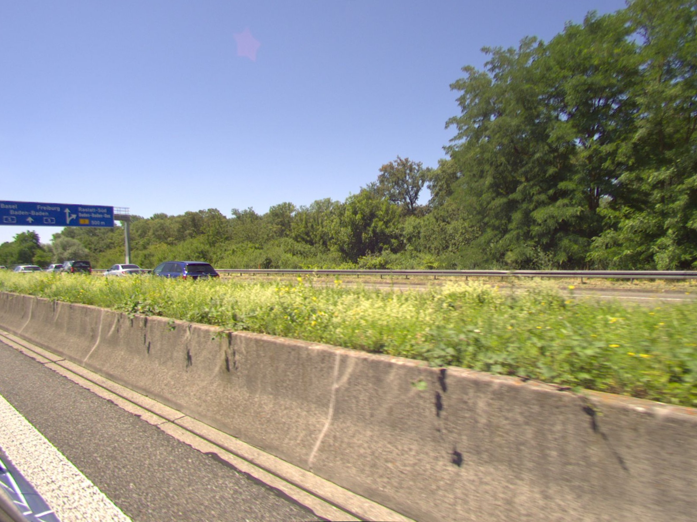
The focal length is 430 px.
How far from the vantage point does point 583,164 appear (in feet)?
73.6

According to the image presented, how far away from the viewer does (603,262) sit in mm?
22614

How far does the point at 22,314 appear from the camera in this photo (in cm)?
958

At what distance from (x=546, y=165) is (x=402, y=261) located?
1288cm

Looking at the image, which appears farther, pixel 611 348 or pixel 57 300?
pixel 57 300

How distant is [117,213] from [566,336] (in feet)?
216

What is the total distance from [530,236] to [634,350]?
77.6ft

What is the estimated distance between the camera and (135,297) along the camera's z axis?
6.41m

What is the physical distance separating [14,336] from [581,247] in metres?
22.7

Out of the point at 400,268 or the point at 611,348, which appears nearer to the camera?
the point at 611,348

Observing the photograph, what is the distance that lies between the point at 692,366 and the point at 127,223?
65.5 m

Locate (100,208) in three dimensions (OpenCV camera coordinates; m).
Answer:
(-32.07, -6.63, 56.60)

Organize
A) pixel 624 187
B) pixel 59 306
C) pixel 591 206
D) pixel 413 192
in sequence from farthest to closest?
pixel 413 192 → pixel 591 206 → pixel 624 187 → pixel 59 306

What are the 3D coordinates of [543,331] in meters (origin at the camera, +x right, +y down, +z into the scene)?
(1.39, 0.48, 3.06)

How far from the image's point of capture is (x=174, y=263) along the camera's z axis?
172 ft

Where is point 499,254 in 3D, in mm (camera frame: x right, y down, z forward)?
(9067, -380, 25887)

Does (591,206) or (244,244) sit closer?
(591,206)

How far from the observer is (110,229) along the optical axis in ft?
188

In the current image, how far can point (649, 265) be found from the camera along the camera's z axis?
19.5 meters

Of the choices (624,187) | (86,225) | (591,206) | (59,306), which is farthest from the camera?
(86,225)

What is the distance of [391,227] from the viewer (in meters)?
35.6

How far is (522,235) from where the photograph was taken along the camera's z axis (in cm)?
2405

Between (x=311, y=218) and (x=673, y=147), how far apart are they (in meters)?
37.9
